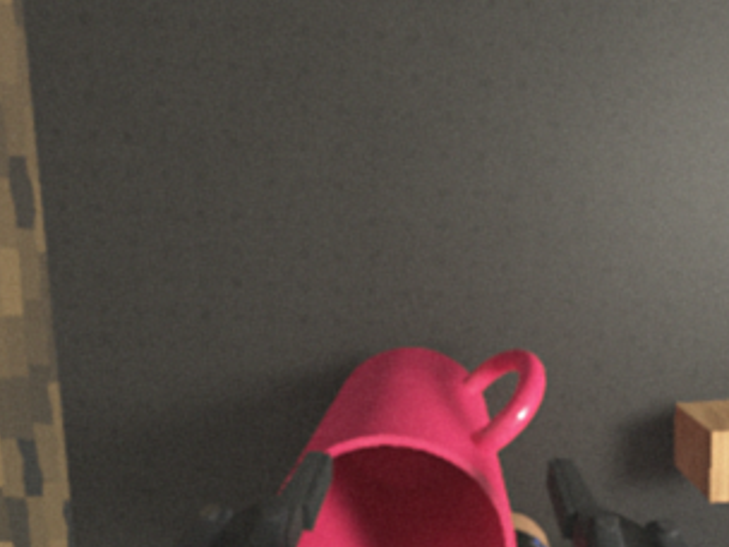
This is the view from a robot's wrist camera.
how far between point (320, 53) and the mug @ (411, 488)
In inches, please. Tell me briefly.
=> Roughly 9.4 in.
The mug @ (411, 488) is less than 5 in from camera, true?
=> no
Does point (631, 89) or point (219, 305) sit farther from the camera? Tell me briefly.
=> Point (219, 305).
